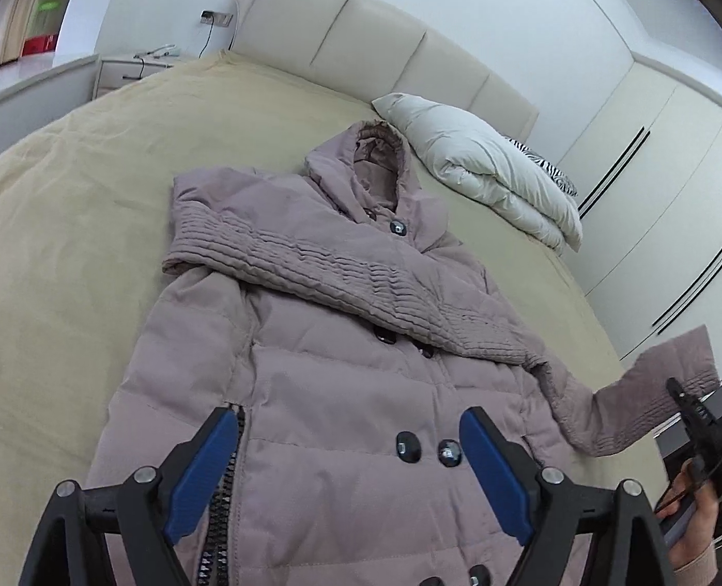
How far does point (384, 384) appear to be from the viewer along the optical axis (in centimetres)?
24.6

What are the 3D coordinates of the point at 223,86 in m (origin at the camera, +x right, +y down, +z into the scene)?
(-0.403, -0.644, 0.755)

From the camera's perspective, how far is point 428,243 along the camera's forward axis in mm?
462

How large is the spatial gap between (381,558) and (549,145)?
2.668 meters

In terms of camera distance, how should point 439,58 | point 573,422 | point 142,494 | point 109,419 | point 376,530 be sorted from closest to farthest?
point 142,494, point 109,419, point 376,530, point 573,422, point 439,58

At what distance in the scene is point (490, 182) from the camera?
992 mm

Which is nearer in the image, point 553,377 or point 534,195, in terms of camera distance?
point 553,377

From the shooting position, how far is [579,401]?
0.386 metres

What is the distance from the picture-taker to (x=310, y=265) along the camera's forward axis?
10.86 inches

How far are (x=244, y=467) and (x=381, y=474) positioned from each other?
0.093m

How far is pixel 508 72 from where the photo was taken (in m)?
1.542

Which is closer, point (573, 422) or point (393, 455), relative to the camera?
point (393, 455)

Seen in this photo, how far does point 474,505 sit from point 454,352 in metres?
0.164

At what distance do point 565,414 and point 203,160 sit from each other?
2.121 ft

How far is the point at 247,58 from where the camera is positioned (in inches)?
47.27

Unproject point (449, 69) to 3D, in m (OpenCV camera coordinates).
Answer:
(0.506, -1.266, 1.415)

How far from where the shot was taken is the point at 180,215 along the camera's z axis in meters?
0.252

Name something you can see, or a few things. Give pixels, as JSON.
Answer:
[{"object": "bed", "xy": [36, 285]}]
